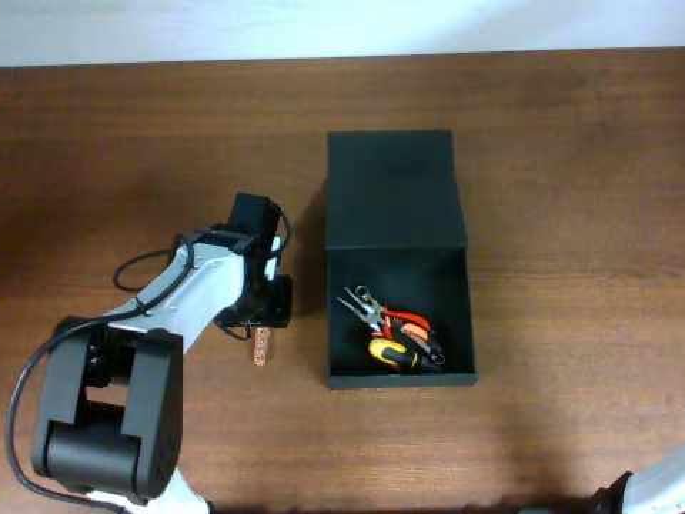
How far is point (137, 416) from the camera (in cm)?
46.5
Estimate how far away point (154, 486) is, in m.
0.473
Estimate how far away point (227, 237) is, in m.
0.676
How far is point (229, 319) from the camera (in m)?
0.834
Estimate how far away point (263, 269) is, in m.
0.719
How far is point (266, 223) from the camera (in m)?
0.771
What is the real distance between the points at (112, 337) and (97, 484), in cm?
10.6
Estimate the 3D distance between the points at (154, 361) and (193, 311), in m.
0.093
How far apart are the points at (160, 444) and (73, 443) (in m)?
0.062
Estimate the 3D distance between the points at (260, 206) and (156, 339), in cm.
30.3
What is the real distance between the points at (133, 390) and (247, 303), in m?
0.308
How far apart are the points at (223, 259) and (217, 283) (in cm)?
3.1
